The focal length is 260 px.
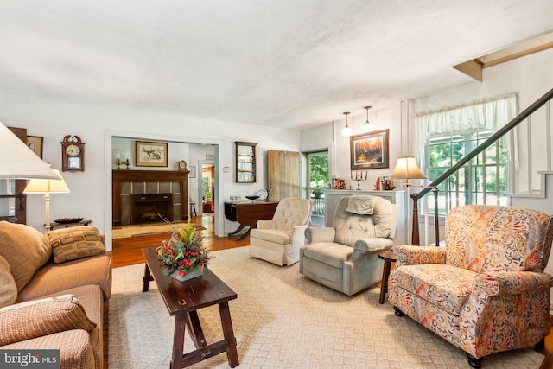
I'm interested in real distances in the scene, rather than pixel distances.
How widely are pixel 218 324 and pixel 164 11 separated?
2.35 metres

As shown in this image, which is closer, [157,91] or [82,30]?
[82,30]

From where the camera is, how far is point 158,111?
450 centimetres

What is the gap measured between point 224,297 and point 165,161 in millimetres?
6813

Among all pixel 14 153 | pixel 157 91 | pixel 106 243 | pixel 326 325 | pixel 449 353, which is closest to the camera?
pixel 14 153

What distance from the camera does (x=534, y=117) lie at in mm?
3012

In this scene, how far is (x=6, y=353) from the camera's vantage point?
0.87 m

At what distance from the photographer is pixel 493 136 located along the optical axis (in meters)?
2.31

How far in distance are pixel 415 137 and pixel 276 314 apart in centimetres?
334

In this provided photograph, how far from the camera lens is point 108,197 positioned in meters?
4.25

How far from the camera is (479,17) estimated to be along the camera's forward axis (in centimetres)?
199

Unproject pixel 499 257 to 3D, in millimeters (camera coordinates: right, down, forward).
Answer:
(1550, 510, 1823)

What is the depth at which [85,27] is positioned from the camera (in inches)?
80.2

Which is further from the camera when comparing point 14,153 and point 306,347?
point 306,347

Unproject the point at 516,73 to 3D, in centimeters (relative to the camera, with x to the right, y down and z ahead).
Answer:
(289, -134, 316)

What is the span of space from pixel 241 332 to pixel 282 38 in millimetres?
2380

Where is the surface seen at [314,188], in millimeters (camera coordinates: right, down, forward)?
(911, 105, 6371)

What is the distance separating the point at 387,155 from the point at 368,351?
3.40 m

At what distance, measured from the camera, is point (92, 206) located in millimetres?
4164

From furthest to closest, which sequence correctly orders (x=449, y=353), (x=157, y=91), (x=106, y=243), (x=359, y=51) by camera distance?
(x=106, y=243) → (x=157, y=91) → (x=359, y=51) → (x=449, y=353)

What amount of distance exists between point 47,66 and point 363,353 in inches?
153

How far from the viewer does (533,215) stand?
1758 mm
